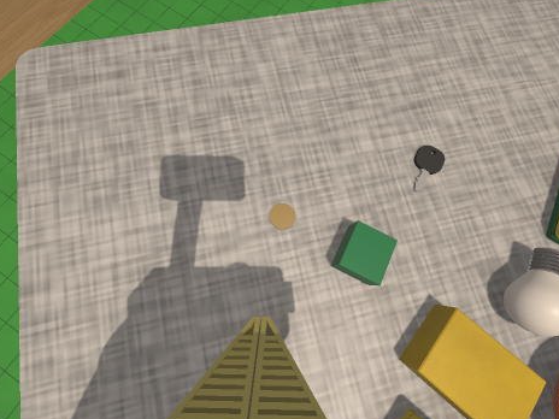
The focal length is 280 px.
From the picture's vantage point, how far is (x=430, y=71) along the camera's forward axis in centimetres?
24.3

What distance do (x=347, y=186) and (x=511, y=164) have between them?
14.0 centimetres

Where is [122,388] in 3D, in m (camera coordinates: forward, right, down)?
(0.174, -0.096, 0.110)

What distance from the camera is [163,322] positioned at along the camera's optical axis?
18.4 cm

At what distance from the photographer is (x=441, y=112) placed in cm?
23.4

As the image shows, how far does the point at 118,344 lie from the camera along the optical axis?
17.9 centimetres

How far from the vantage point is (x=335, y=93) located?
0.232m

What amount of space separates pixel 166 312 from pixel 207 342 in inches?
1.32

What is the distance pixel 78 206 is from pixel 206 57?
6.10 inches

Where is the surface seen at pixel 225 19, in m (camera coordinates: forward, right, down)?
(0.245, -0.047, -0.169)

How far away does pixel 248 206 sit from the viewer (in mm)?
205

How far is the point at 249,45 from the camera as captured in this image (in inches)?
9.43

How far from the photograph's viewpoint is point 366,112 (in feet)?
0.753
